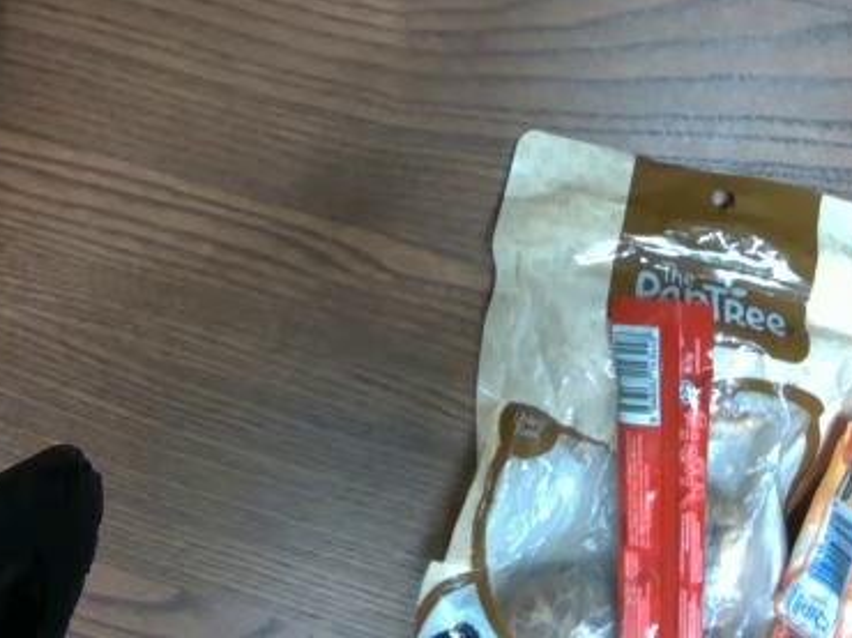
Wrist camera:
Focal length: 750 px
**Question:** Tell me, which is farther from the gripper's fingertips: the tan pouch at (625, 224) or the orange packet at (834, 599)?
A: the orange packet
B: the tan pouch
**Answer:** A

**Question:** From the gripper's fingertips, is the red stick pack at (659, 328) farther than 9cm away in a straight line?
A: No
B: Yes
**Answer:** B

